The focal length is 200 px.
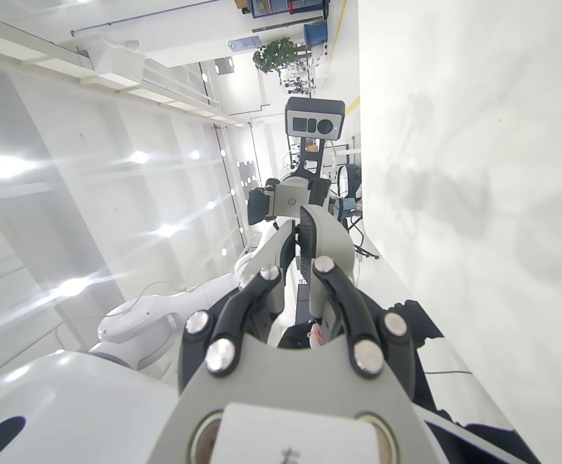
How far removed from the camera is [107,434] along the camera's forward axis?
228 millimetres

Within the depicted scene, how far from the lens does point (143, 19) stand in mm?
3710

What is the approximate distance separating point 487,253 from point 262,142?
720.8 centimetres

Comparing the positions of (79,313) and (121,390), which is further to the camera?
(79,313)

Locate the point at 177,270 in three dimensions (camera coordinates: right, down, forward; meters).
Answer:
(-3.047, 1.341, 4.932)

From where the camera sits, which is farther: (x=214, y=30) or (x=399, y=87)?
(x=214, y=30)

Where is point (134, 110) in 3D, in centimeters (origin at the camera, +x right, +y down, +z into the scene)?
(-361.6, -235.5, 433.0)

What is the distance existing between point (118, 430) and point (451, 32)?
55.6cm

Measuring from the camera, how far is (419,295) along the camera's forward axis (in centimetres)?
26.5

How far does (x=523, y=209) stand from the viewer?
0.13 meters

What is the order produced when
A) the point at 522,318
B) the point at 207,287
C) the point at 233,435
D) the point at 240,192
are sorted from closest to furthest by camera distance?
1. the point at 233,435
2. the point at 522,318
3. the point at 207,287
4. the point at 240,192

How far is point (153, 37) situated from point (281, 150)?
3894mm

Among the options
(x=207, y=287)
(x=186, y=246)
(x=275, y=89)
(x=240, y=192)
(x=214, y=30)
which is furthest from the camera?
(x=240, y=192)

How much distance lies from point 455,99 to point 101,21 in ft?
20.20

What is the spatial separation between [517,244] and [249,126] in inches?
293.97

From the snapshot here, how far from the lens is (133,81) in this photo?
3.75 m

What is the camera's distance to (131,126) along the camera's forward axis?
4253 millimetres

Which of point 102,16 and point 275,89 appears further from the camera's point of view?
point 275,89

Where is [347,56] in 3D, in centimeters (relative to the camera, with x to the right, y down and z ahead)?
(80.1, -257.2, 313.2)

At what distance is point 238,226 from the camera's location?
7448 mm

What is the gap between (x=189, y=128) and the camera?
564.8 centimetres

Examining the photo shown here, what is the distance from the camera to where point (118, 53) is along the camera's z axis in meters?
3.46

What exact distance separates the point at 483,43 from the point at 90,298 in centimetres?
545.9
